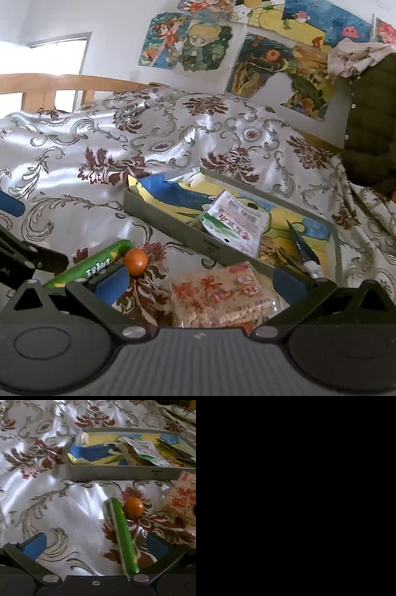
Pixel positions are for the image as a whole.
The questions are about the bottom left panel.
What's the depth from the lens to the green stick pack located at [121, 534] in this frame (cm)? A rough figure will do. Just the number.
19

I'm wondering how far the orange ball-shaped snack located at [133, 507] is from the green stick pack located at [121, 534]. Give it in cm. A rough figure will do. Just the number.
6

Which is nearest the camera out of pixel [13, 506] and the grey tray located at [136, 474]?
pixel [13, 506]

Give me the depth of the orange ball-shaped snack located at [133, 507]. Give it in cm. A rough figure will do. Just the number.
23

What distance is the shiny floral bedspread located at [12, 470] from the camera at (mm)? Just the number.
248

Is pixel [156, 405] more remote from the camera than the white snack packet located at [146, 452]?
yes

